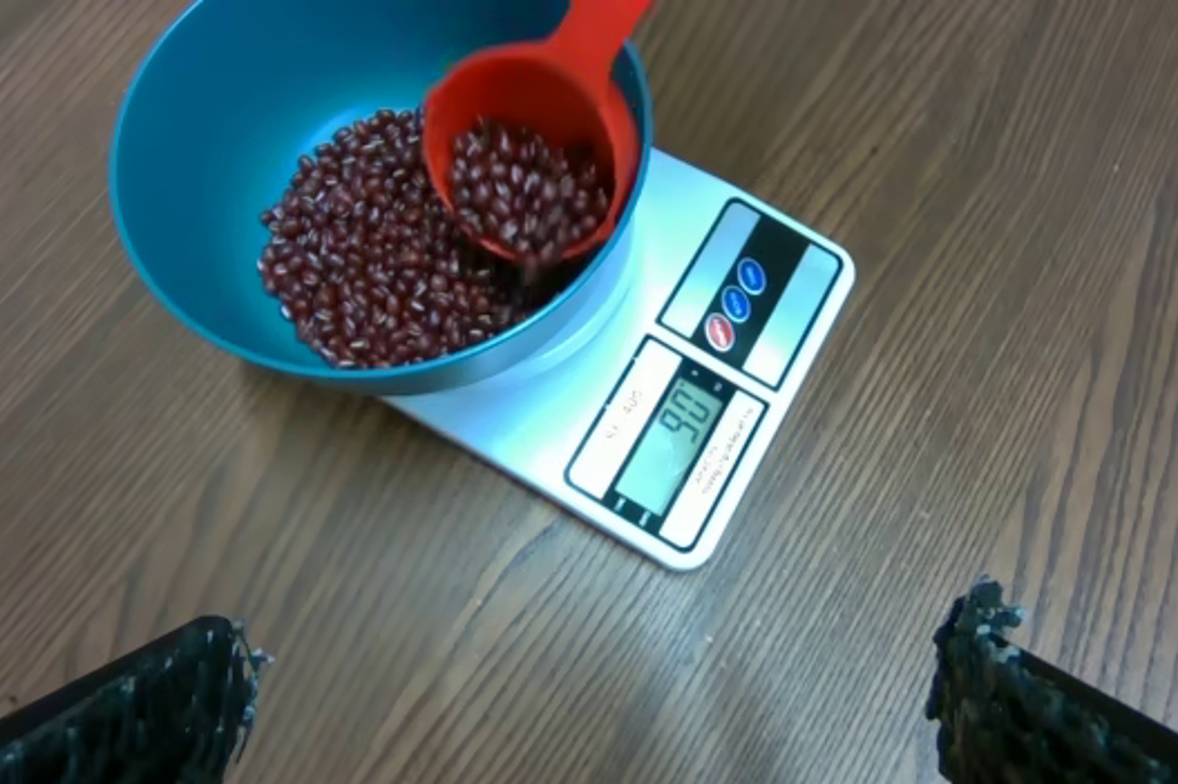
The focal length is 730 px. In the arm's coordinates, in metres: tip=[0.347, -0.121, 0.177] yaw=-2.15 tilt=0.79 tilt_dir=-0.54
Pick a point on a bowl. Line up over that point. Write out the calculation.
Bowl: at (184, 213)
Going straight down, the gripper lands at: (614, 659)
Gap right in the picture ~ -0.145 m
Gap up in the picture ~ 0.141 m
Picture right, in the arm's axes = (cos(yaw), sin(yaw)) = (cos(-2.15), sin(-2.15)) = (-0.547, -0.837)
Picture up, in the arm's axes = (-sin(yaw), cos(yaw)) = (0.837, -0.547)
Move = gap right * picture right + gap up * picture up = -0.145 * (-0.547, -0.837) + 0.141 * (0.837, -0.547) = (0.197, 0.044) m
Target = tip + move = (0.347, -0.121) + (0.197, 0.044) = (0.544, -0.077) m
Length of the move = sqrt(0.197**2 + 0.044**2) = 0.202 m
Lined up already (within 0.02 m)? 0.202 >= 0.02, so no
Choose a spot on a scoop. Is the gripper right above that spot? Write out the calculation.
Scoop: at (528, 166)
Going straight down, the gripper lands at: (614, 659)
Gap right in the picture ~ -0.025 m
Gap up in the picture ~ 0.145 m
Picture right, in the arm's axes = (cos(yaw), sin(yaw)) = (cos(-2.15), sin(-2.15)) = (-0.547, -0.837)
Picture up, in the arm's axes = (-sin(yaw), cos(yaw)) = (0.837, -0.547)
Move = gap right * picture right + gap up * picture up = -0.025 * (-0.547, -0.837) + 0.145 * (0.837, -0.547) = (0.135, -0.058) m
Target = tip + move = (0.347, -0.121) + (0.135, -0.058) = (0.482, -0.179) m
Length of the move = sqrt(0.135**2 + (-0.058)**2) = 0.147 m
Lined up (within 0.02 m)? 0.147 >= 0.02, so no
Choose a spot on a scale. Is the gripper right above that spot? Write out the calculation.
Scale: at (700, 425)
Going straight down, the gripper lands at: (614, 659)
Gap right in the picture ~ 0.033 m
Gap up in the picture ~ 0.085 m
Picture right, in the arm's axes = (cos(yaw), sin(yaw)) = (cos(-2.15), sin(-2.15)) = (-0.547, -0.837)
Picture up, in the arm's axes = (-sin(yaw), cos(yaw)) = (0.837, -0.547)
Move = gap right * picture right + gap up * picture up = 0.033 * (-0.547, -0.837) + 0.085 * (0.837, -0.547) = (0.053, -0.074) m
Target = tip + move = (0.347, -0.121) + (0.053, -0.074) = (0.400, -0.195) m
Length of the move = sqrt(0.053**2 + (-0.074)**2) = 0.091 m
Lined up (within 0.02 m)? 0.091 >= 0.02, so no
